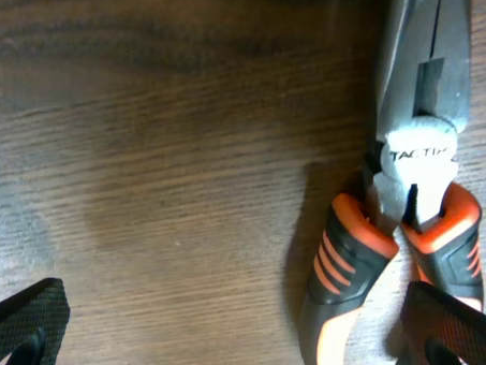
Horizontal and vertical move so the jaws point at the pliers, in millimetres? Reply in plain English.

43 millimetres right and 29 millimetres up, roughly.

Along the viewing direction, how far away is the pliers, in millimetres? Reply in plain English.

It's about 82 millimetres away.

